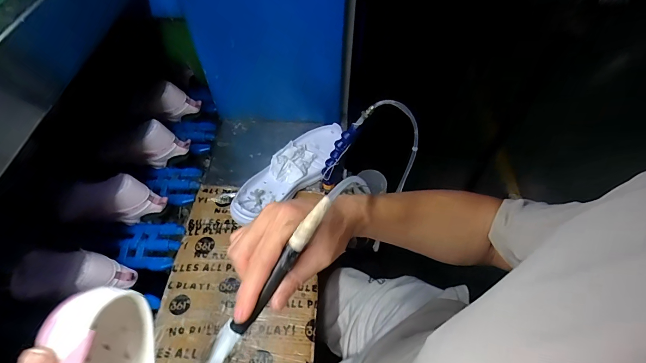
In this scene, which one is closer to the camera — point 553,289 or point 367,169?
point 553,289

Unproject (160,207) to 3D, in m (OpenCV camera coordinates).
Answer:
(-0.310, 0.049, 0.648)

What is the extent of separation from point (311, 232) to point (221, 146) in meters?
0.530

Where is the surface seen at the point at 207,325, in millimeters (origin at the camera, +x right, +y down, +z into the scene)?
(-178, 222, 523)

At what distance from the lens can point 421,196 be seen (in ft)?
1.276

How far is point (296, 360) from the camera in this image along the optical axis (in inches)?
19.54

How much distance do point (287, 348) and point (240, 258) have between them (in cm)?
28.9

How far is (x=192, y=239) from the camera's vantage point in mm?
610

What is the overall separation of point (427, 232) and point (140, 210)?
0.526 meters

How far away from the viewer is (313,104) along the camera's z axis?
0.786 metres

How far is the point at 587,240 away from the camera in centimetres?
21.0

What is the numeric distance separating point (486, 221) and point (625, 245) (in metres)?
0.187

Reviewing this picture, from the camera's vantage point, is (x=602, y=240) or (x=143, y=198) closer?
(x=602, y=240)

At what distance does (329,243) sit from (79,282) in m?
0.430

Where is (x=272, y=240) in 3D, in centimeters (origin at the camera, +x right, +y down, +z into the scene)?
(-4.2, 4.9, 27.8)

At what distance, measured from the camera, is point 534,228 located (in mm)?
322

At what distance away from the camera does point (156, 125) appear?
68.2 centimetres

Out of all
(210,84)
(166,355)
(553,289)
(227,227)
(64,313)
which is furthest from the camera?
(210,84)

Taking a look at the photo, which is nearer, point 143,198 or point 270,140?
point 143,198

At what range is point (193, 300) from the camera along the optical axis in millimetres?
545

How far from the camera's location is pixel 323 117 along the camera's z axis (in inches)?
31.86

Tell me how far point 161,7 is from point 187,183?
333 mm

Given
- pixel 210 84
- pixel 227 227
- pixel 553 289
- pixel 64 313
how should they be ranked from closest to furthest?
pixel 553 289, pixel 64 313, pixel 227 227, pixel 210 84
